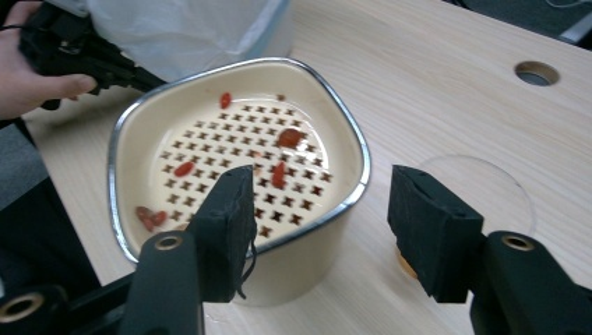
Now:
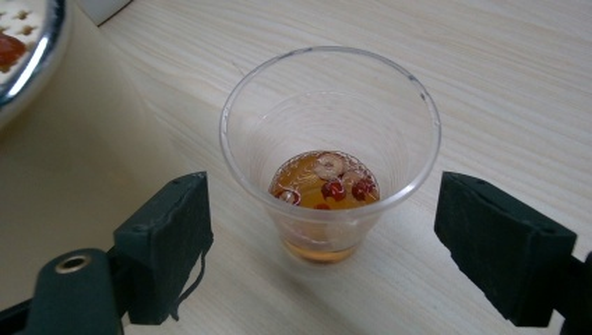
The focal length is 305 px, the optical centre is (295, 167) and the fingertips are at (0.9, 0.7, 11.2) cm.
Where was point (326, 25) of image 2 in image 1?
[431, 104]
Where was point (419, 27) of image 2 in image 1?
[507, 114]
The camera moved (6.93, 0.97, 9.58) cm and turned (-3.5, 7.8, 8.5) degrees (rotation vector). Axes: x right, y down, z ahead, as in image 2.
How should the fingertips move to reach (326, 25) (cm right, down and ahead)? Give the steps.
Match in image 1: (431, 104)
Lens distortion: small
Corrected for the turn = (431, 104) rotated by (3.5, -7.8, -8.5) degrees = (374, 72)
Shift in x = 374 - 326 = 48 px
Pixels from centre = 374 - 295 = 79 px
Depth = (focal length × move right - pixels from centre × move ahead) / shift = (305 × 6.93 - 79 × 9.58) / 48 = (2113.65 - 756.82) / 48 = 1356.83 / 48 = 28.3 cm
Right of the camera = (x - centre x) × depth / focal length = (326 - 295) × 28.3 / 305 = 2.9 cm
Down from the camera = (y - centre y) × depth / focal length = (25 - 167) × 28.3 / 305 = -13.2 cm
Offset = (right, down, depth) - fingertips = (2.9, -13.2, 28.3) - (0.9, 0.7, 11.2) = (2.0, -13.9, 17.1) cm
If I closed now, would that point be between the fingertips? no
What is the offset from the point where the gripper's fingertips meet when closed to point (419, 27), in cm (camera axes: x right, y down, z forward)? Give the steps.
Match in image 1: (507, 114)
Lens distortion: small
Corrected for the turn = (507, 114) rotated by (3.5, -7.8, -8.5) degrees = (443, 73)
Shift in y = 73 - 27 = 46 px
Pixels from centre = 73 - 167 = -94 px
Depth = (focal length × move down - pixels from centre × move ahead) / shift = (305 × 0.97 - (-94) × 9.58) / 46 = (295.85 - (-900.52)) / 46 = 1196.37 / 46 = 26.0 cm
Right of the camera = (x - centre x) × depth / focal length = (419 - 295) × 26.0 / 305 = 10.6 cm
Down from the camera = (y - centre y) × depth / focal length = (27 - 167) × 26.0 / 305 = -11.9 cm
Offset = (right, down, depth) - fingertips = (10.6, -11.9, 26.0) - (0.9, 0.7, 11.2) = (9.7, -12.6, 14.8) cm
If I closed now, would that point be between the fingertips? no
